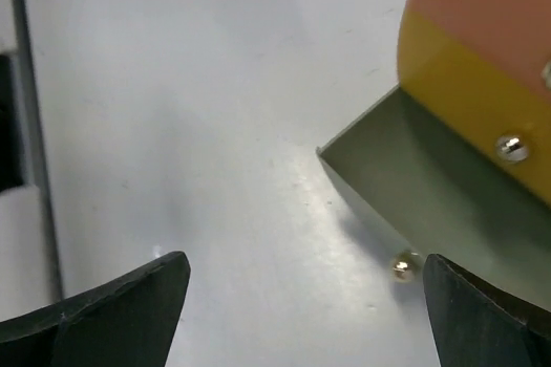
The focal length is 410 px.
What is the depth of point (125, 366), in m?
0.103
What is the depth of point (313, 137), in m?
0.431
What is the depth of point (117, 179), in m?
0.443
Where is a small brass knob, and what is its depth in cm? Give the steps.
Pixel: (512, 149)
Edges: (512, 135), (512, 163)
Size in the image = 163 - 135 = 28 px
Physical size ≈ 1.7 cm
Depth = focal length * physical size / size in the image = 410 * 1.7 / 28 = 24.9 cm
